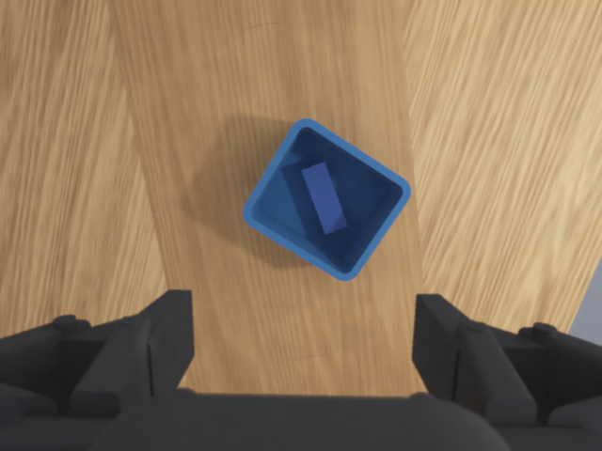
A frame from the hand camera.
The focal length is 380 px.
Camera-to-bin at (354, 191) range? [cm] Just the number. 40.5
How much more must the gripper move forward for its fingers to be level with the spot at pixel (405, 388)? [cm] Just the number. 29.9
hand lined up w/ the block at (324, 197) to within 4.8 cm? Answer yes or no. yes
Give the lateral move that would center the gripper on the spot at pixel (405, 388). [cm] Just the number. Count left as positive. -11.9
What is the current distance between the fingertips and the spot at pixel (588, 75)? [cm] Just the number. 43.6
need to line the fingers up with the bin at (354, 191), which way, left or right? right
